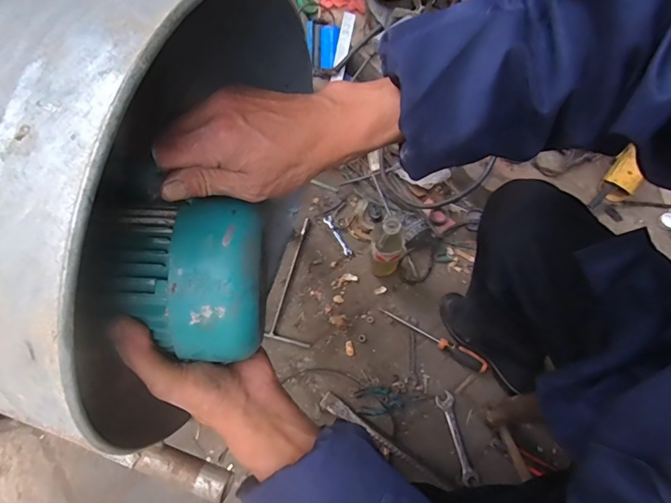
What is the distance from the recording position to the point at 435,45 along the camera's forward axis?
0.287 m

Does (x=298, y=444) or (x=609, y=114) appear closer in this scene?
(x=609, y=114)

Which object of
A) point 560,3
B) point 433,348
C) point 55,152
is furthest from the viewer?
point 433,348

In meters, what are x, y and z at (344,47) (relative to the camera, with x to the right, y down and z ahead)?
(0.022, -0.524, 1.094)

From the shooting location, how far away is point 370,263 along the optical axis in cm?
102.3

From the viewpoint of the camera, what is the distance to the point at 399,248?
0.869 metres

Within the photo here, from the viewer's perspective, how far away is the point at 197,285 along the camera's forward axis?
0.964ft

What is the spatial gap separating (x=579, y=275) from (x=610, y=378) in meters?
0.127

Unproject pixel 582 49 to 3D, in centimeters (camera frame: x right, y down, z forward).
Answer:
(15.6, -12.8, 26.9)

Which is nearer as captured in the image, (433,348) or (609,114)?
(609,114)

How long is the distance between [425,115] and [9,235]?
0.241 meters

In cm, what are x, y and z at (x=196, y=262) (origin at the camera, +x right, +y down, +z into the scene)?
(-9.6, 0.8, 29.4)

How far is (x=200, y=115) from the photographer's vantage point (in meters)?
0.283

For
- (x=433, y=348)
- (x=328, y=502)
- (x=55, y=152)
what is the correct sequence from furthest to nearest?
1. (x=433, y=348)
2. (x=328, y=502)
3. (x=55, y=152)

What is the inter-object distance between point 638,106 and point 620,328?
0.296 m

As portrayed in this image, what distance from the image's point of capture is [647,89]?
0.841 ft

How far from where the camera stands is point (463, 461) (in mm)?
866

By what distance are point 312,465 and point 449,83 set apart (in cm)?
28.3

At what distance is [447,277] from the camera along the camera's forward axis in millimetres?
1017

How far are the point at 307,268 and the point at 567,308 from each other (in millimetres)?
629

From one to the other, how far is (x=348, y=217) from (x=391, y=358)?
0.357 metres

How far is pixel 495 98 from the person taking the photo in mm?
285

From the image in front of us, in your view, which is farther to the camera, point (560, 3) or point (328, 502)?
point (328, 502)
